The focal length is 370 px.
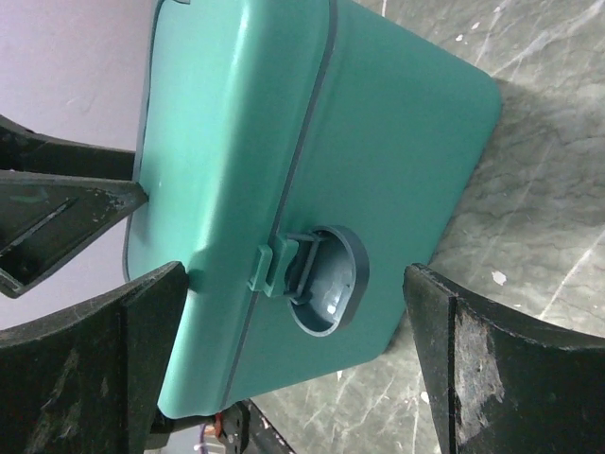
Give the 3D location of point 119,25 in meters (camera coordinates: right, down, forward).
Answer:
(-0.325, -0.340, 0.628)

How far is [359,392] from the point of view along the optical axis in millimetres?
289

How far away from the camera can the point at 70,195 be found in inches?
7.88

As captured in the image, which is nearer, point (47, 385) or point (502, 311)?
point (47, 385)

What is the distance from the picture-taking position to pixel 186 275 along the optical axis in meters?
0.149

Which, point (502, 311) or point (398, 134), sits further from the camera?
point (398, 134)

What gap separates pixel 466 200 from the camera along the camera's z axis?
0.220m

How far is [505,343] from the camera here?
7.3 centimetres

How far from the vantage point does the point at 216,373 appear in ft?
0.574

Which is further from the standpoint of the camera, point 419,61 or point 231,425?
point 231,425

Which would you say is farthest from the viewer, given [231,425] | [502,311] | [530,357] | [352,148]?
[231,425]

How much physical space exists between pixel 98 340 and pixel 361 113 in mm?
117

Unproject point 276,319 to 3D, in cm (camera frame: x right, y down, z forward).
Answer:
(-1.6, 4.6, 18.1)

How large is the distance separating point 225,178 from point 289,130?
0.029 metres

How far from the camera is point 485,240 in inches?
8.24

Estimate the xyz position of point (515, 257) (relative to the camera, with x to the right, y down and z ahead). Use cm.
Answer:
(10.9, 1.8, 19.6)

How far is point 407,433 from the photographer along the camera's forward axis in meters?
0.251

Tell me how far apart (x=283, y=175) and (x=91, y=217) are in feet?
0.433

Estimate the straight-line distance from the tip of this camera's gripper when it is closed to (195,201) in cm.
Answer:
5.0

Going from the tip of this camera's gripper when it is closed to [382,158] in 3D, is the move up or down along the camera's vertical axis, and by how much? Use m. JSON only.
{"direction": "up", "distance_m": 0.046}

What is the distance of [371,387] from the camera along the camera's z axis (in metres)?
0.279

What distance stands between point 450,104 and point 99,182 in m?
0.188

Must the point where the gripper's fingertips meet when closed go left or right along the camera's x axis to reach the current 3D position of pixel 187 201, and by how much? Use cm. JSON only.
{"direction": "left", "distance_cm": 4.9}

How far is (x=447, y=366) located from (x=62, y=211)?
0.205m

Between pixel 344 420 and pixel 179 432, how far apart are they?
0.476 metres

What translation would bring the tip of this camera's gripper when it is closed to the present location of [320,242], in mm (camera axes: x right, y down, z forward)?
(8, -9, 8)

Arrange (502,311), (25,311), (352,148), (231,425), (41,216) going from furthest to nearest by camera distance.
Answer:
(25,311) > (231,425) > (41,216) > (352,148) > (502,311)
